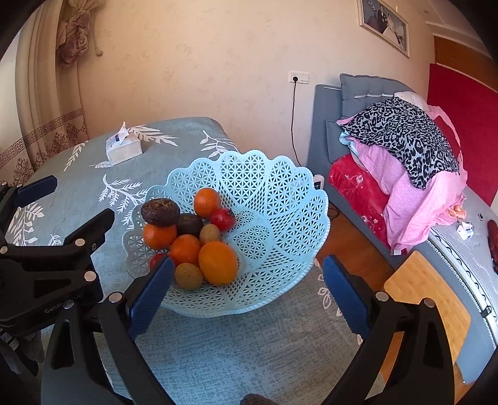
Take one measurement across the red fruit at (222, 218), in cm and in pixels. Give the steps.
Real size ≈ 2.9 cm
Endpoints: (214, 210), (231, 228)
Size in pixels = √((231 - 214)² + (228 - 210)²) = 25 px
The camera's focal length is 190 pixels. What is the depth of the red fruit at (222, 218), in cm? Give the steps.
Distance from the camera = focal length × real size / size in pixels = 190 × 2.9 / 25 = 22.0 cm
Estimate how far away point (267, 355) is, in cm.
12.0
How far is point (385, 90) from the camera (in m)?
1.156
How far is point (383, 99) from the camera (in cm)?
116.7
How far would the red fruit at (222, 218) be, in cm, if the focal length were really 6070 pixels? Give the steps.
Distance from the camera = focal length × real size / size in pixels = 6070 × 2.9 / 25 = 704.1 cm
